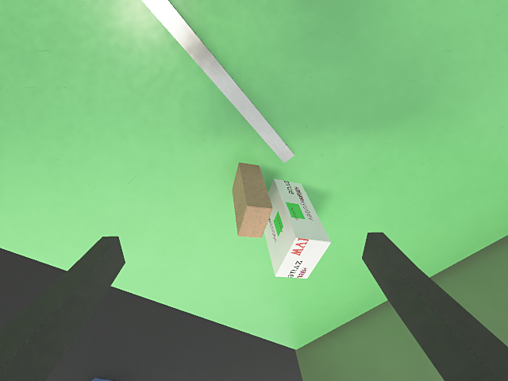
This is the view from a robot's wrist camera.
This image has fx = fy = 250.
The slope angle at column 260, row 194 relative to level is 90 deg.
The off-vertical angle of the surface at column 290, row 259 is 89 deg.
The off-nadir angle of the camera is 37 deg.
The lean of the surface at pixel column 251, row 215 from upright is 90 deg.
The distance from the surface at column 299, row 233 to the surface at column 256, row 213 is 1.6 inches.
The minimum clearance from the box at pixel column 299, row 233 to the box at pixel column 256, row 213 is 0.8 inches.
